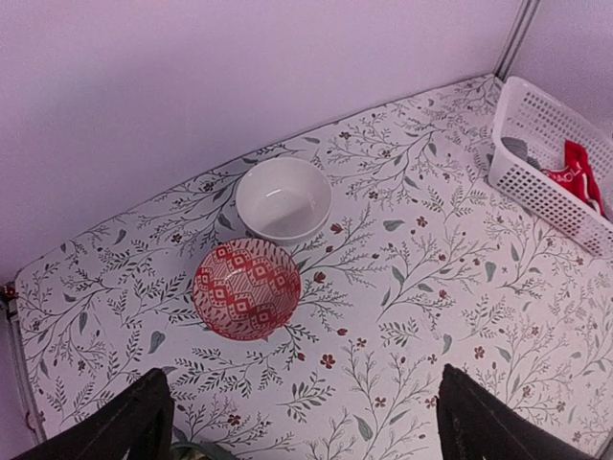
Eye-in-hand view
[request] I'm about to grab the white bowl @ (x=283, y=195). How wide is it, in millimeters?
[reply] About 114 mm
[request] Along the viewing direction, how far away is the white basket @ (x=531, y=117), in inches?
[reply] About 20.5 in
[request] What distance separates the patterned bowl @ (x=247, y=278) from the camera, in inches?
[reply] About 15.4 in
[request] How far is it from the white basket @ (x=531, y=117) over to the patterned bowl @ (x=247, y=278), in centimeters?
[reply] About 60.9 cm
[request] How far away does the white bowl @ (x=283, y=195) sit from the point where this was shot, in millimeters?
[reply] About 433 mm
